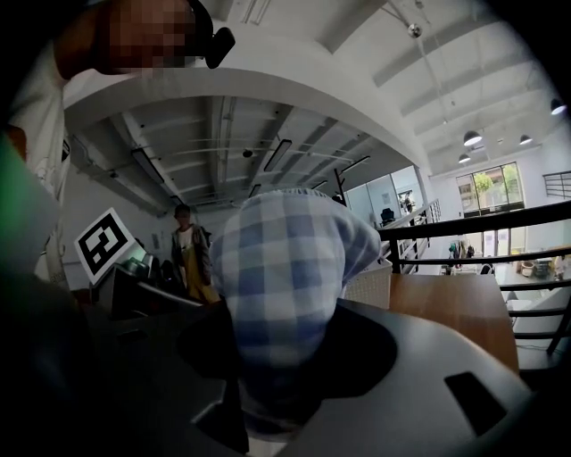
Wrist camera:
The spot at pixel (x=285, y=169) lies at roughly 16.4 feet from the camera.
Comparing how far the spot at pixel (x=273, y=159) and the spot at pixel (x=388, y=128) are from the camera, the farther is the spot at pixel (x=273, y=159).
From the lens, the spot at pixel (x=285, y=147) is about 7.8 feet away.
The spot at pixel (x=208, y=139) lies at roughly 7.4 feet from the camera.
Measured from the camera, the spot at pixel (x=266, y=140) is 10.1 feet away.
The distance from the camera to the spot at pixel (x=322, y=121) is 9.3 feet.
